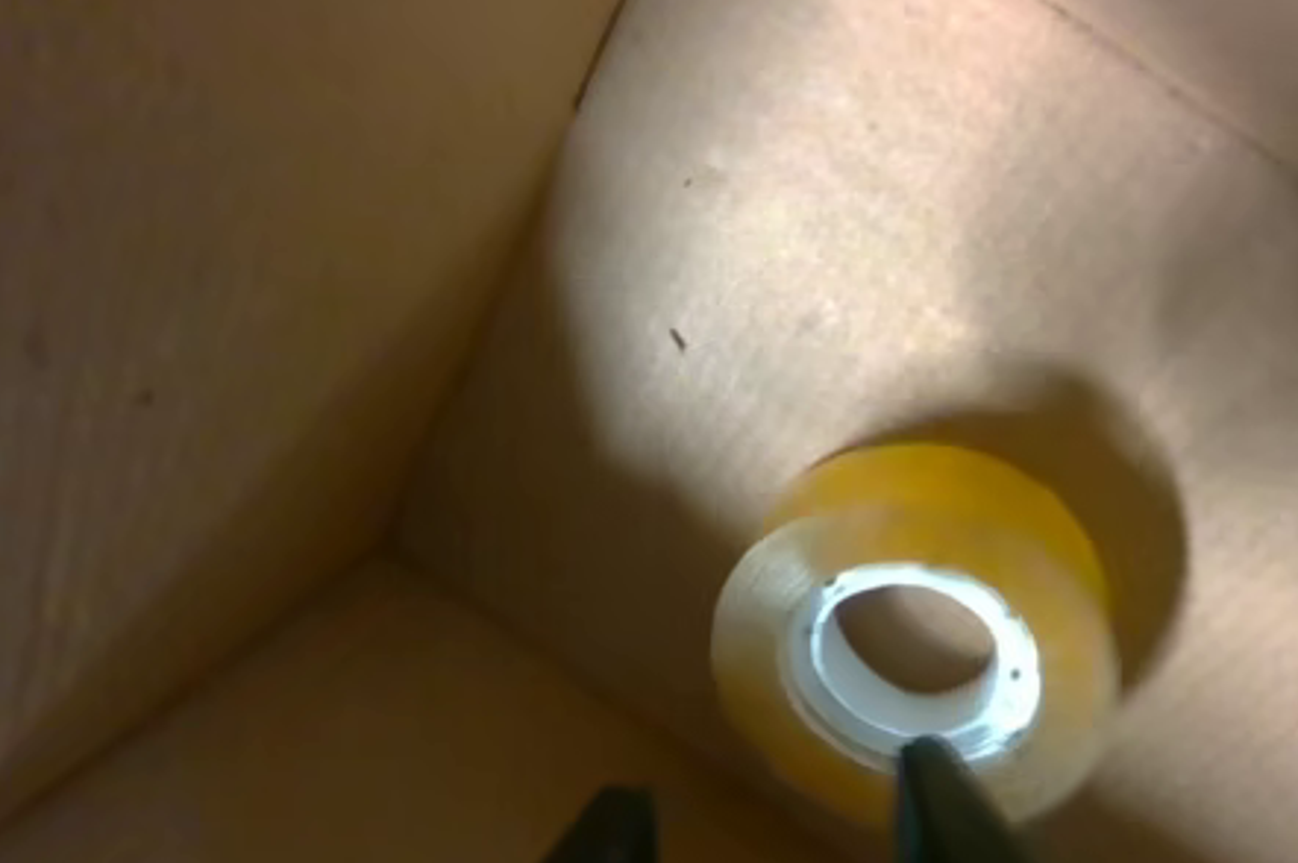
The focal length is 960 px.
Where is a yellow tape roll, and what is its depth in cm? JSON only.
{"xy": [929, 518], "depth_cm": 12.1}
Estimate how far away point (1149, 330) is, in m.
0.121
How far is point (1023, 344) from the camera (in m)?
0.127
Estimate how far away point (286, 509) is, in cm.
12.7
